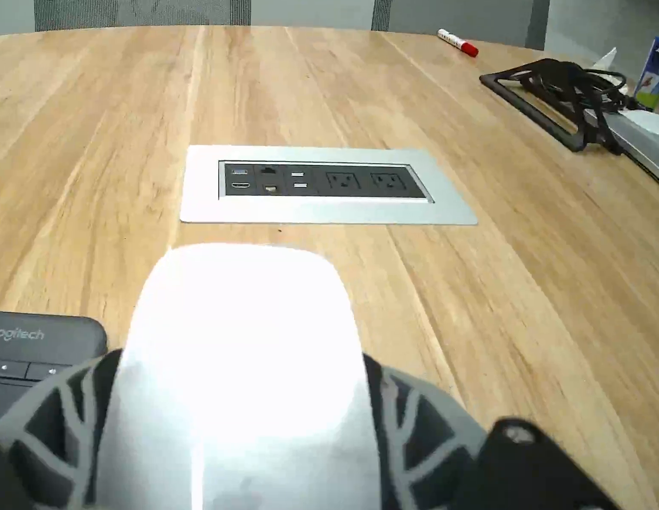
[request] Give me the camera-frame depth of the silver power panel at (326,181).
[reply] The silver power panel at (326,181) sits 37.7 centimeters from the camera.
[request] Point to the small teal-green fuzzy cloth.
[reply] I can't tell, because I don't see any small teal-green fuzzy cloth.
